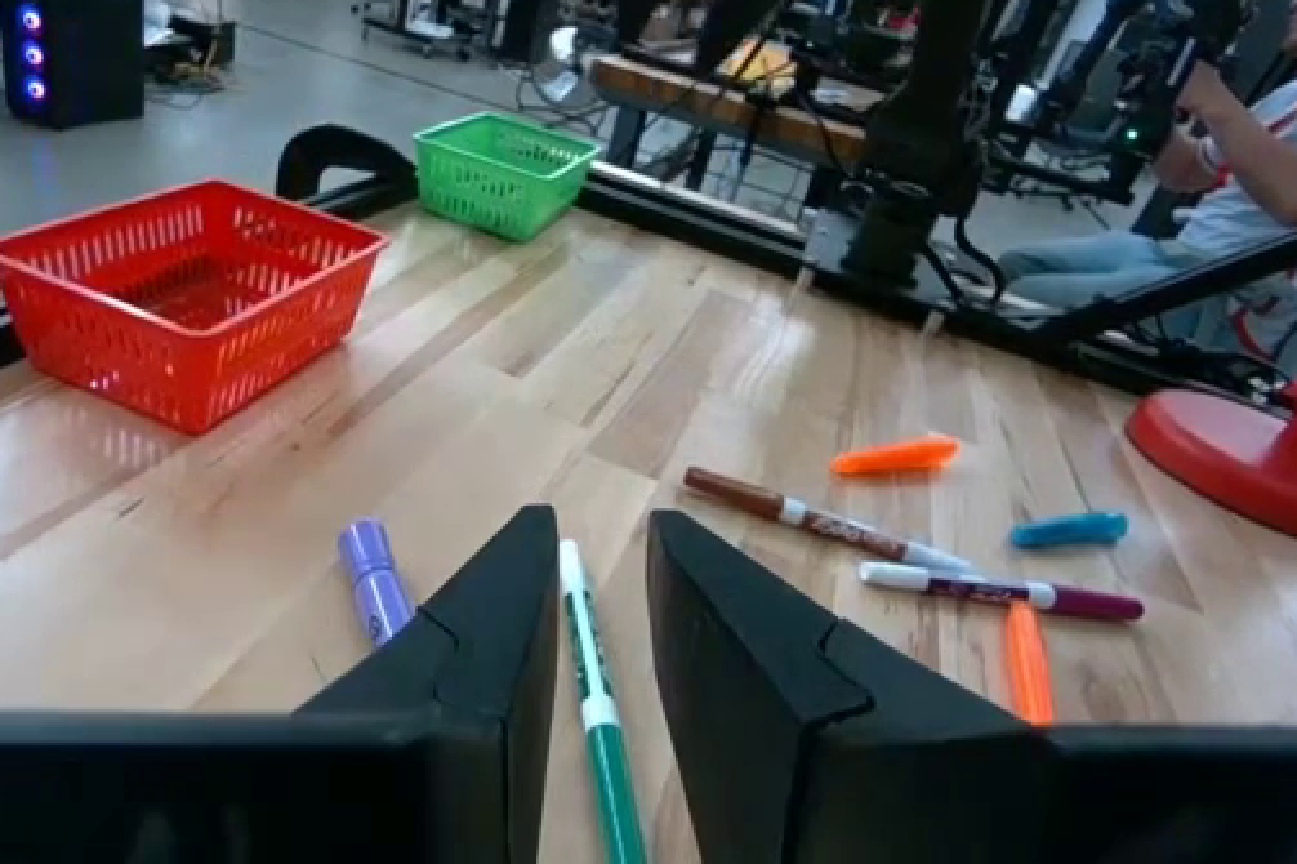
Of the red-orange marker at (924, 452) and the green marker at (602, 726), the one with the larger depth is the red-orange marker.
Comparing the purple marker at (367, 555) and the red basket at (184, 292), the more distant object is the red basket.
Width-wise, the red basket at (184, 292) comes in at 16.0 centimeters.
